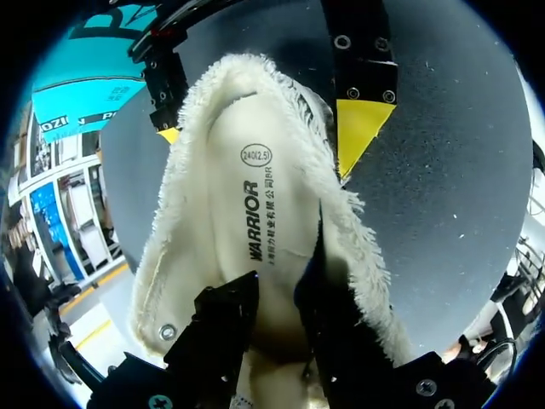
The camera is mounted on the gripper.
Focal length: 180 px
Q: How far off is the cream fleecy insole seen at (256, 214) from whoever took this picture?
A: 9.8 cm
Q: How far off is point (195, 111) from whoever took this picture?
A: 6.4 cm
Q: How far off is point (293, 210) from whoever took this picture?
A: 9.2 cm
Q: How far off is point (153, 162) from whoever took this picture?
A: 15.5 cm
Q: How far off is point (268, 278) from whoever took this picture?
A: 10.2 cm
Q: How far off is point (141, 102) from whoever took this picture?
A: 13.9 cm
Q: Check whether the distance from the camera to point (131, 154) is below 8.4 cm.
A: no
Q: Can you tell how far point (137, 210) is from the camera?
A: 20.6 cm
